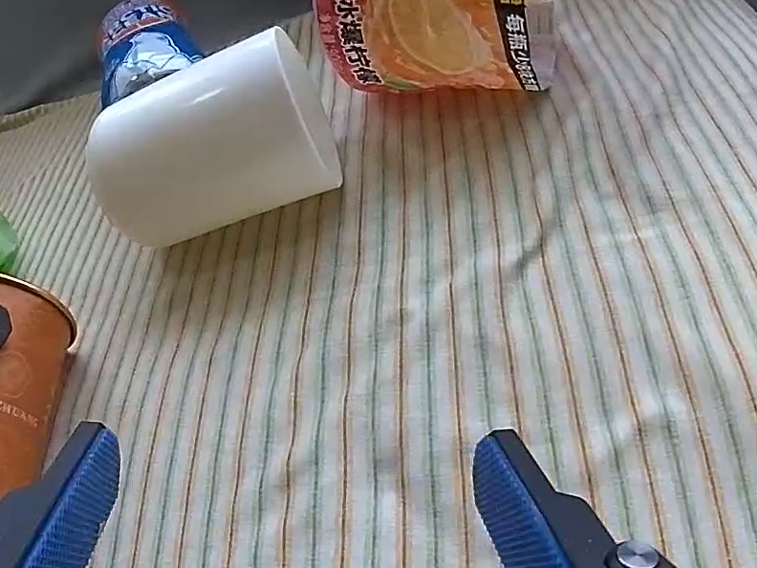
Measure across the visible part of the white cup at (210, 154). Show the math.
Physical size ≈ 6.7 cm
Edges: (181, 71), (234, 221)
Apparent size = √((234 - 181)² + (221 - 71)²) = 159 px
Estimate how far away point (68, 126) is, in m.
0.414
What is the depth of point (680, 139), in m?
0.199
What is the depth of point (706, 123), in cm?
19.6
